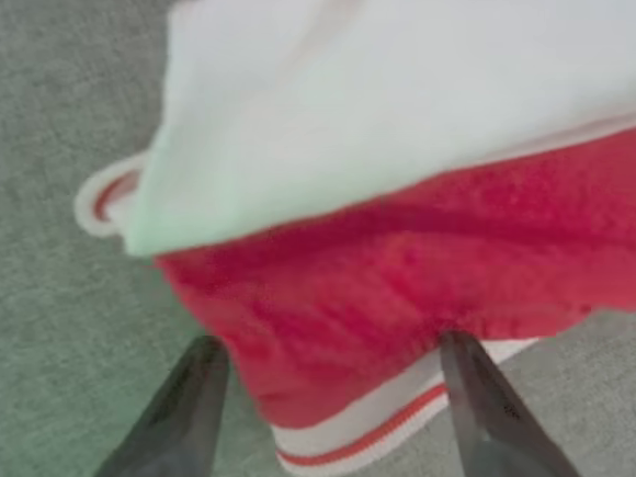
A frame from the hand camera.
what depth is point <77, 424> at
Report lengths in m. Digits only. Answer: 0.113
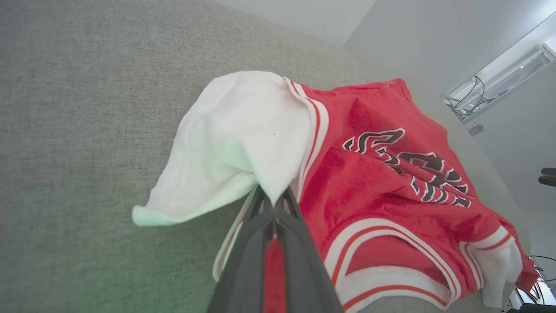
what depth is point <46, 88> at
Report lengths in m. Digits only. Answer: 0.116
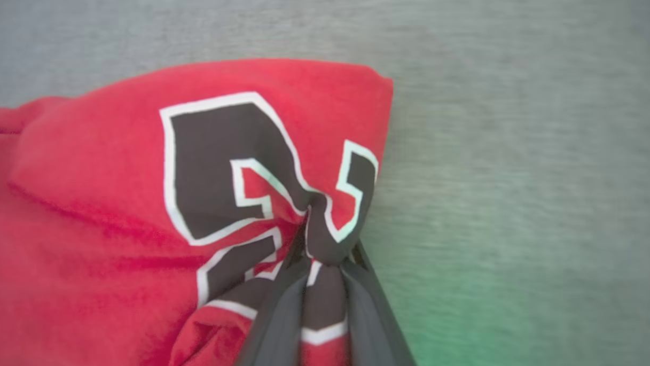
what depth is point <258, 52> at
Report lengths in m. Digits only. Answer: 0.126
